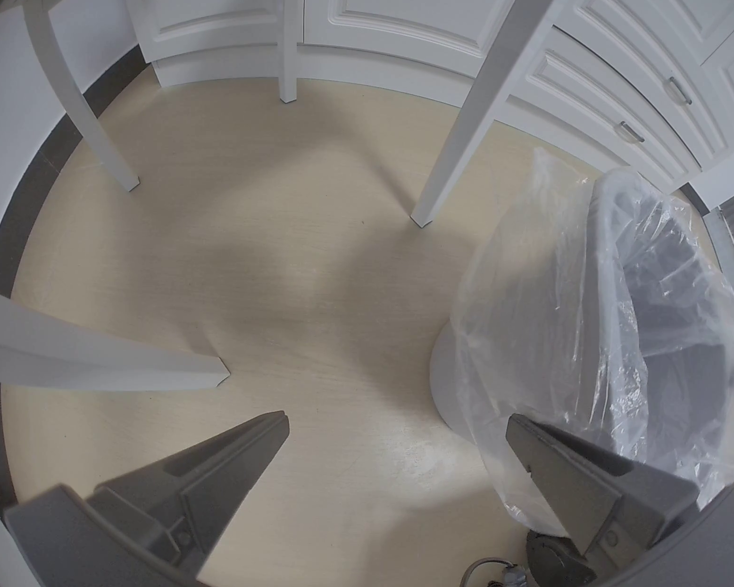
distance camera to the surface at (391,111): 0.424 meters
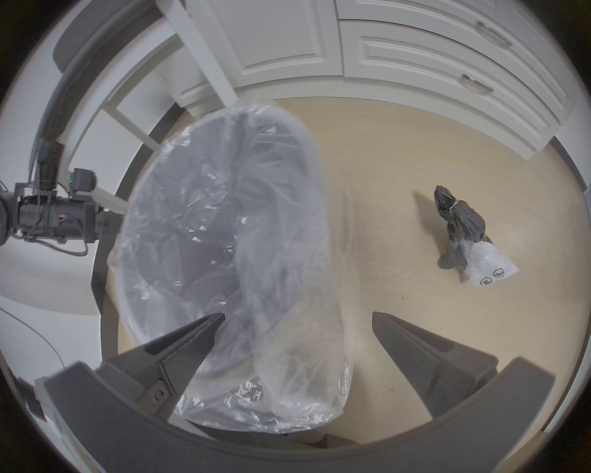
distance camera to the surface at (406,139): 0.334 meters
